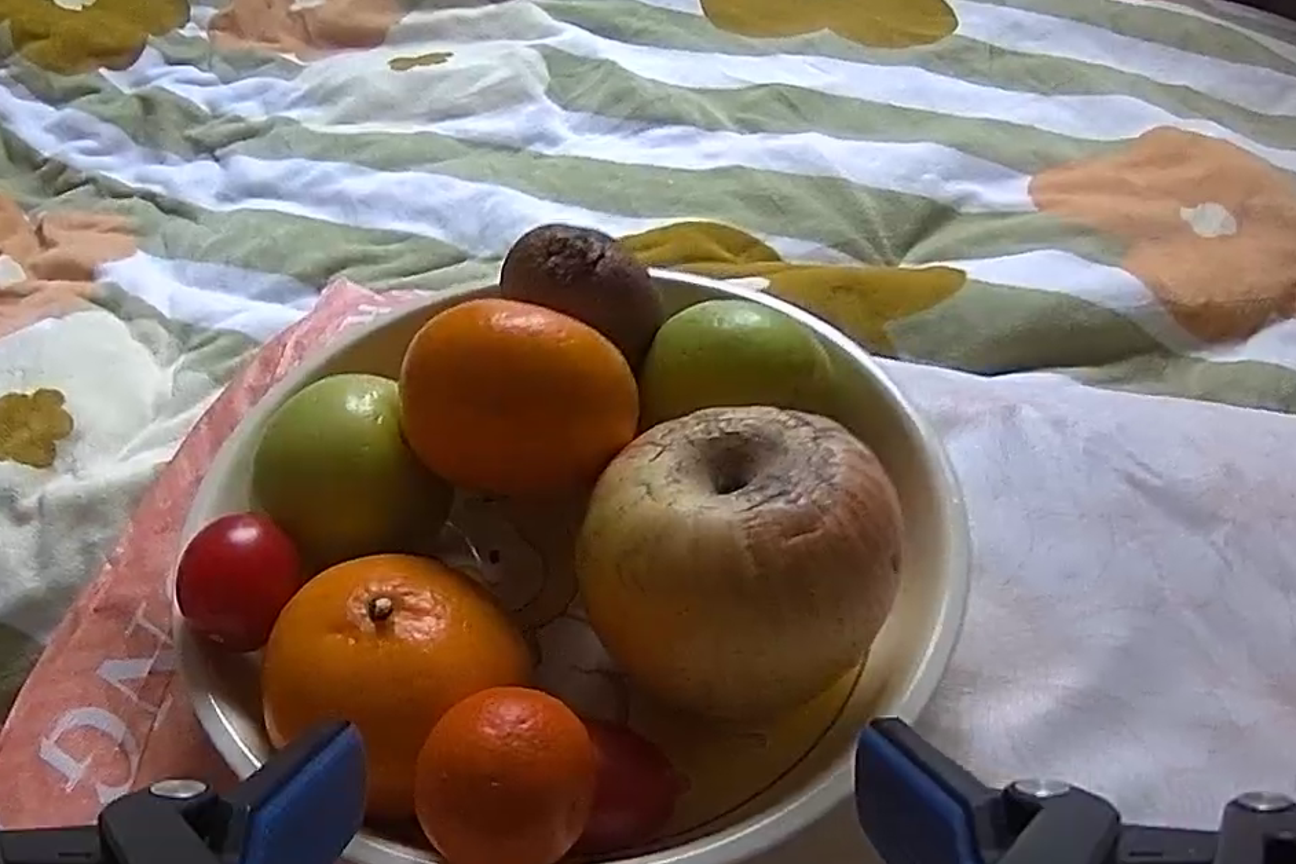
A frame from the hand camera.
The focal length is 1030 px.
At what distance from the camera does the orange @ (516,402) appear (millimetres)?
Approx. 236 millimetres
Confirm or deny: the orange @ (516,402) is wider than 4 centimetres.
Yes
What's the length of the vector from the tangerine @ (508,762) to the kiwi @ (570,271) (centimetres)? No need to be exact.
Approx. 14 centimetres
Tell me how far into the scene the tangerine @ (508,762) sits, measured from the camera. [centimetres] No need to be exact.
Approx. 19 centimetres
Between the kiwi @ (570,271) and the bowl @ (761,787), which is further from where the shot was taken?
The kiwi
